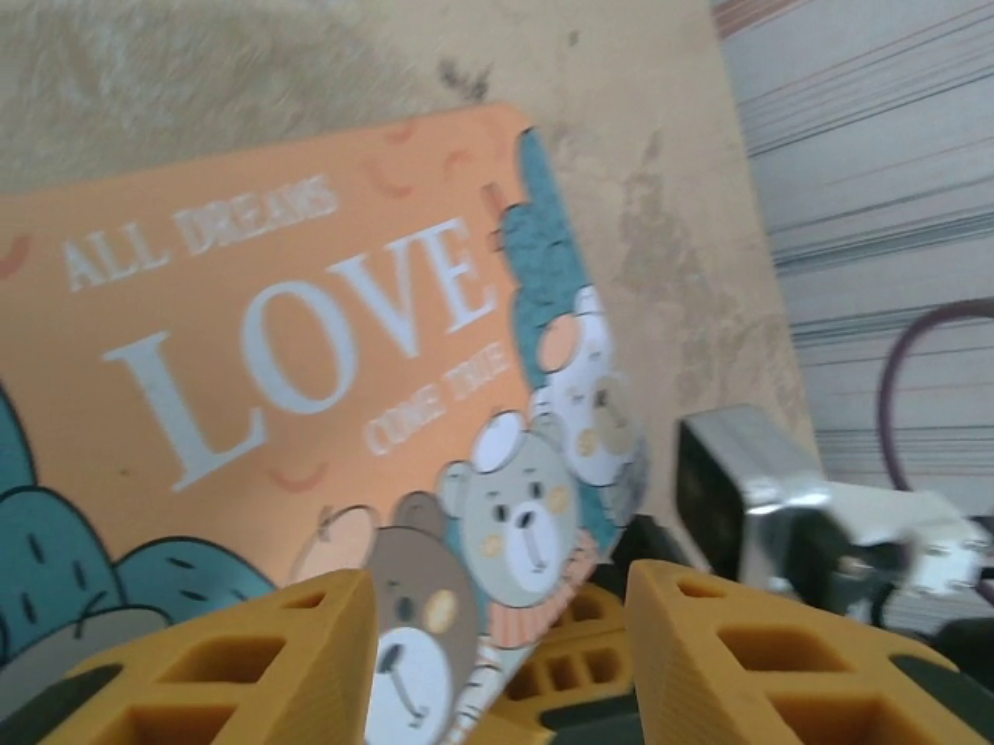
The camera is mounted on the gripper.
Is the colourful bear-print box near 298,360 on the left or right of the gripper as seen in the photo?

Easy: left.

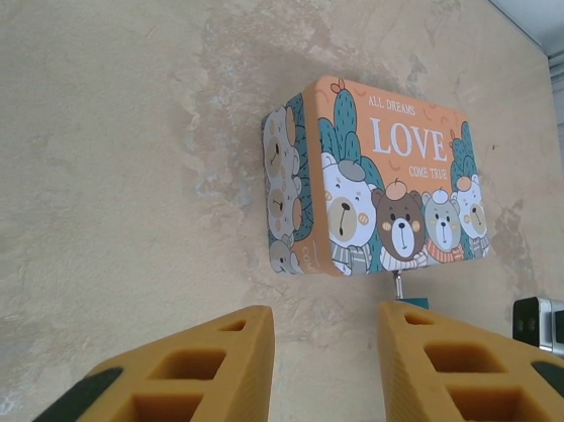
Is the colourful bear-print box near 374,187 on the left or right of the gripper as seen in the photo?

Easy: right.

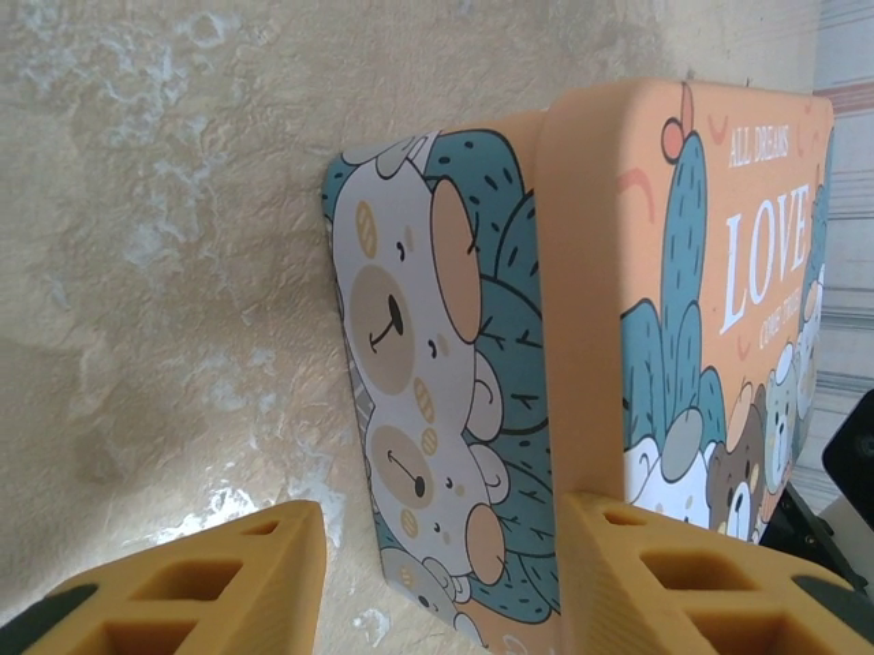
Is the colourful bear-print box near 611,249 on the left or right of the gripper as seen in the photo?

Easy: right.

